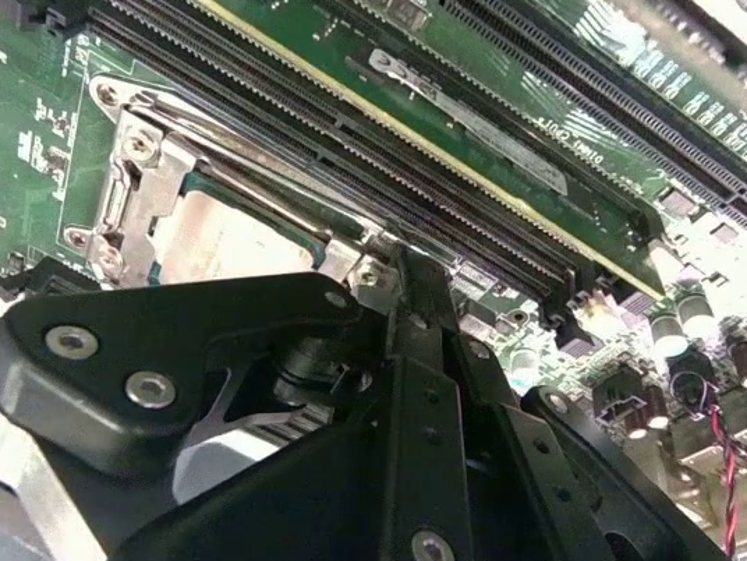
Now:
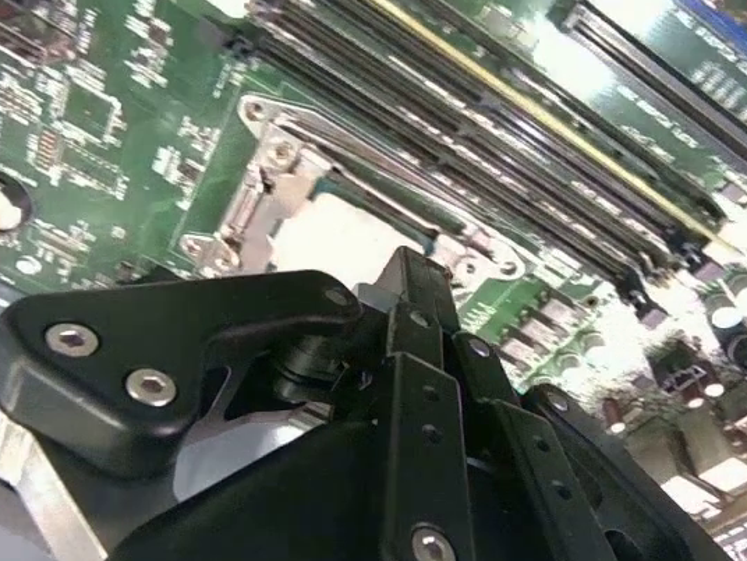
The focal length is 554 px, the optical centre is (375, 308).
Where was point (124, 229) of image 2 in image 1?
[4, 218]
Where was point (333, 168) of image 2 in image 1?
[201, 161]
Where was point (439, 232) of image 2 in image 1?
[330, 237]
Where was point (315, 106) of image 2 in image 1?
[175, 89]
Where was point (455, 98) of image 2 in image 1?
[327, 83]
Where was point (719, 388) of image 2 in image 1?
[664, 421]
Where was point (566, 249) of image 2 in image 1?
[478, 261]
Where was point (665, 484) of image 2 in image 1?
hidden
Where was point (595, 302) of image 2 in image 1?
[523, 317]
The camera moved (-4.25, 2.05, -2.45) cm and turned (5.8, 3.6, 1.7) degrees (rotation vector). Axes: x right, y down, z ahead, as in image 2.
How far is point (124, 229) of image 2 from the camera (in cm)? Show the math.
In image 1: (4, 218)
Lens distortion: small
Without the rotation = (4, 218) rotated by (-5.8, -3.6, -1.7) degrees = (-46, 284)
Parallax in x = -46 - 124 = -170 px
Pixels from centre = -46 - 375 = -421 px
Depth = (focal length * move right - pixels from centre * move ahead) / parallax = (554 * (-4.25) - (-421) * (-2.45)) / (-170) = (-2354.5 - 1031.45) / (-170) = -3385.95 / (-170) = 19.9 cm
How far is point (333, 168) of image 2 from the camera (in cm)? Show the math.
In image 1: (201, 161)
Lens distortion: small
Without the rotation = (201, 161) rotated by (-5.8, -3.6, -1.7) degrees = (163, 223)
Parallax in x = 163 - 333 = -170 px
Pixels from centre = 163 - 375 = -212 px
Depth = (focal length * move right - pixels from centre * move ahead) / parallax = (554 * (-4.25) - (-212) * (-2.45)) / (-170) = (-2354.5 - 519.4) / (-170) = -2873.9 / (-170) = 16.9 cm
